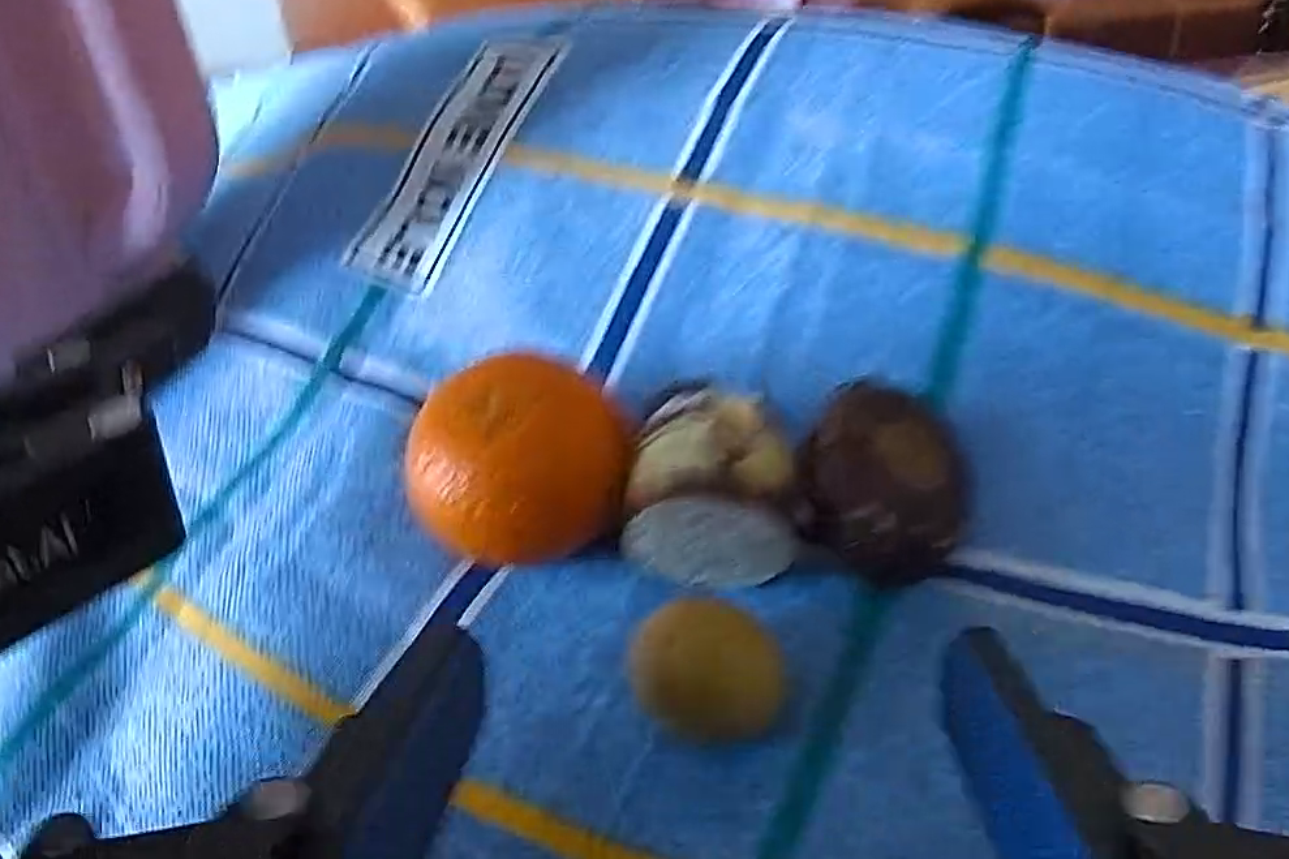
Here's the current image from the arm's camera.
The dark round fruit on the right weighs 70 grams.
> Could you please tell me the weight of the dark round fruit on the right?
70 grams
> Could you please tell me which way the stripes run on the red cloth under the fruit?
The cloth under the fruit is actually blue, with stripes running in crossing directions.
> Determine whether the dark round fruit near <881, 481> is narrower than 8.3 cm. Reply YES or NO.
YES
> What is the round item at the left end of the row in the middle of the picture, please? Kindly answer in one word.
Orange
> Looking at the small yellow-brown fruit near <710, 669>, how wide is it?
I'd estimate 2.6 cm.
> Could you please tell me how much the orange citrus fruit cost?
Sorry, the photo can't show that.
